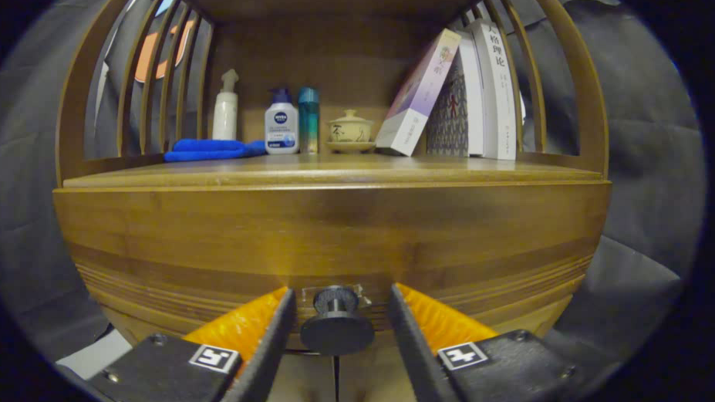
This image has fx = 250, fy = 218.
What's the z-distance of the surface at [310, 224] from the camera? Give it in m.
Answer: 0.128 m
Quick check: how far is the surface at [513, 292] from the surface at [310, 224]? Give it in m.
Answer: 0.171 m
Find the depth of the surface at [177, 76]. Give it in m.
Answer: 0.288 m
Now find how far the surface at [311, 251] is from the surface at [512, 144]. Give it in m.
Answer: 0.323 m
Is the surface at [513, 292] more distant from the camera than 0.07 m? (yes/no)
Answer: Yes
Is the surface at [512, 144] set back farther from the camera than the surface at [527, 217]? (yes/no)
Answer: Yes
Estimate the camera's range to the surface at [377, 210]. Give it in m.
Answer: 0.130 m
